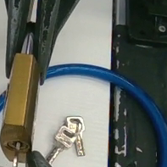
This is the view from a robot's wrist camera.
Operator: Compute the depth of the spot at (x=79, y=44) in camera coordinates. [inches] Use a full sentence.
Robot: Seen from the camera, the spot at (x=79, y=44) lies at a depth of 16.6 inches.
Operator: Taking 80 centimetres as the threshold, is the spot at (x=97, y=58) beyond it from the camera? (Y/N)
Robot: N
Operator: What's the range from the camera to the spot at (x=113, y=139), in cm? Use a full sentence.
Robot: From the viewpoint of this photo, the spot at (x=113, y=139) is 36.9 centimetres away.
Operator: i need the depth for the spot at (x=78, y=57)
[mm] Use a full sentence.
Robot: The spot at (x=78, y=57) lies at roughly 413 millimetres from the camera.
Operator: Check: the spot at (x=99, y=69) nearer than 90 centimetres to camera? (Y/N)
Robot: Y
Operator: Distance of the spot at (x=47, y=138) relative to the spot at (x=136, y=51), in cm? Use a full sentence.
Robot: Measured in 3D, the distance from the spot at (x=136, y=51) to the spot at (x=47, y=138) is 14.6 centimetres.
